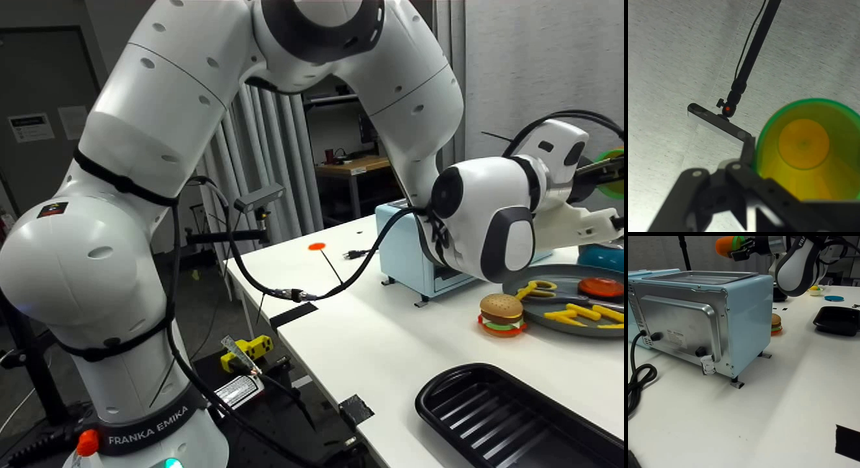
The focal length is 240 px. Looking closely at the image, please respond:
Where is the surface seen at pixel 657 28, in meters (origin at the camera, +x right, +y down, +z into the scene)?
(-0.382, -0.388, 1.087)

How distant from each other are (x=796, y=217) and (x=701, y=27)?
105.4cm

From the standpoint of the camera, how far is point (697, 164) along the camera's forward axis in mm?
1179

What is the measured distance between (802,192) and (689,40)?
101.0 cm

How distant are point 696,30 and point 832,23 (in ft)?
1.85

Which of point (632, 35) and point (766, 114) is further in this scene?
point (632, 35)

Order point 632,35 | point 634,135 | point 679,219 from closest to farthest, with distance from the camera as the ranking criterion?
point 679,219, point 632,35, point 634,135

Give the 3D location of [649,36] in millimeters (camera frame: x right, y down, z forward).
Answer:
(-425, -358, 1107)

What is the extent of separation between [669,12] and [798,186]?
1078 millimetres

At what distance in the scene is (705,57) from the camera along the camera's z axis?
1.05 m

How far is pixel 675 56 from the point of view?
1.09 meters

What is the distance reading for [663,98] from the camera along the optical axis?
45.54 inches

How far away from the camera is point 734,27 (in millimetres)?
989

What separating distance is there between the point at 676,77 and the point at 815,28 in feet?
2.12

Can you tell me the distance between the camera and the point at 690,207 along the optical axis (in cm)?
9.2

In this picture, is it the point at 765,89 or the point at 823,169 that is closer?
the point at 823,169

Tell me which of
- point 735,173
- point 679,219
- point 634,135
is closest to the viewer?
point 679,219

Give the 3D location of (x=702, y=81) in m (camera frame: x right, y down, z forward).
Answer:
(-0.184, -0.157, 1.080)

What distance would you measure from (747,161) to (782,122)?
47 millimetres

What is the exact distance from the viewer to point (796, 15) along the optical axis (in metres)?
0.93

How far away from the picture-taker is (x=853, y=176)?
0.490 feet

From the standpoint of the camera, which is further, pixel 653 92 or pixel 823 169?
pixel 653 92

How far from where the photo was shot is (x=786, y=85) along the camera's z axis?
3.253ft
